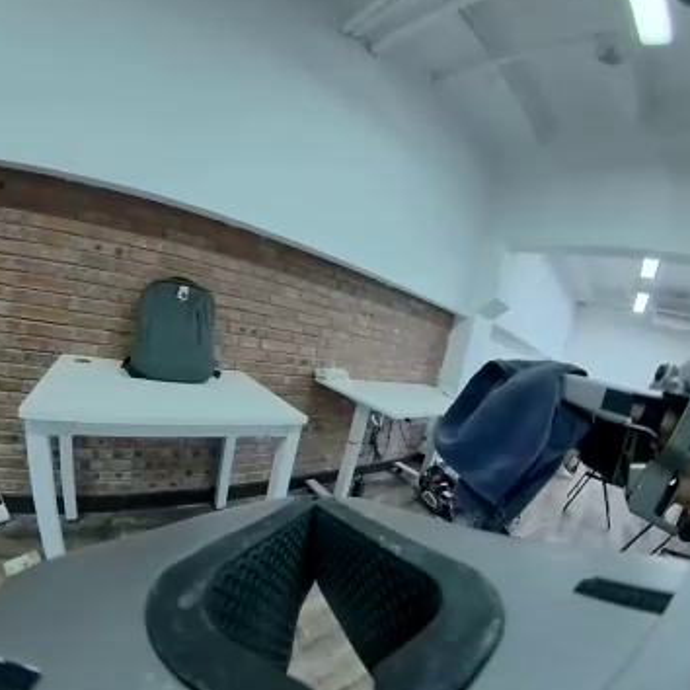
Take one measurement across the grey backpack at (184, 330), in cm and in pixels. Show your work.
Real span ≈ 27.6 cm
Edge pixels: (138, 327), (213, 332)
Apparent span = √((213 - 138)² + (332 - 327)²) = 75 px
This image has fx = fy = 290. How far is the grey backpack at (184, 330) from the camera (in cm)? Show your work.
Depth = focal length · real span / apparent span = 290 · 27.6 / 75 = 106.7 cm
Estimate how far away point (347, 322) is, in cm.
176.0
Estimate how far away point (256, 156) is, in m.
1.10
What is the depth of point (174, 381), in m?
0.99
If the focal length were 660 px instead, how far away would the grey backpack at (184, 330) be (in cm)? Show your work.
Depth = focal length · real span / apparent span = 660 · 27.6 / 75 = 242.9 cm
